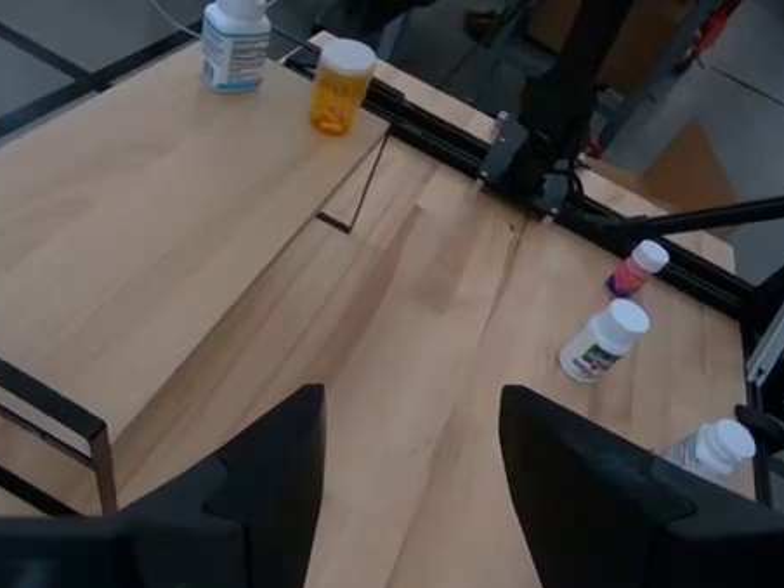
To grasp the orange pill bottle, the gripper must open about 42 mm.
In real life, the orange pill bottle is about 77 mm long.
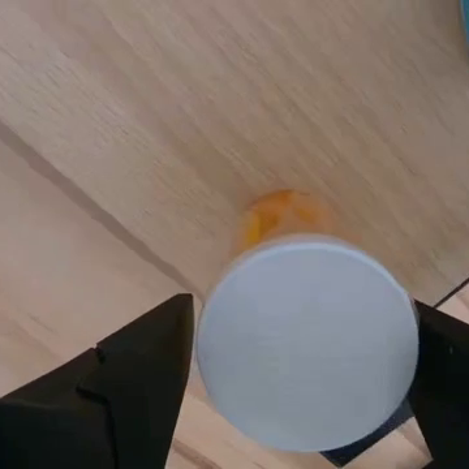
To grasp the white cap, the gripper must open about 42 mm.
